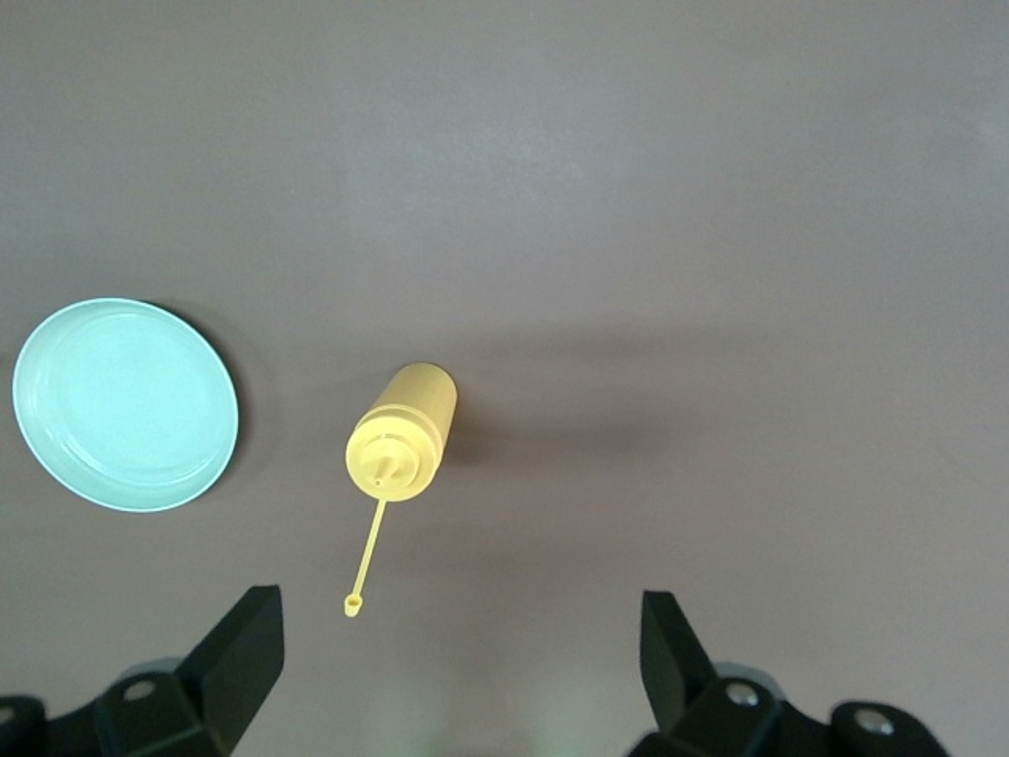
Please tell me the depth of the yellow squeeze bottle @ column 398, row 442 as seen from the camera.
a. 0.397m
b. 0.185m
a. 0.397m

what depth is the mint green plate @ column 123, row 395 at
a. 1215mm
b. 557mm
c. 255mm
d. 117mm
b. 557mm

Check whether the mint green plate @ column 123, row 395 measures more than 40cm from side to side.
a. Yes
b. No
b. No

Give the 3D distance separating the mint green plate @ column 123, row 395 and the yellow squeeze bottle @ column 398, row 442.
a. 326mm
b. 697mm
a. 326mm

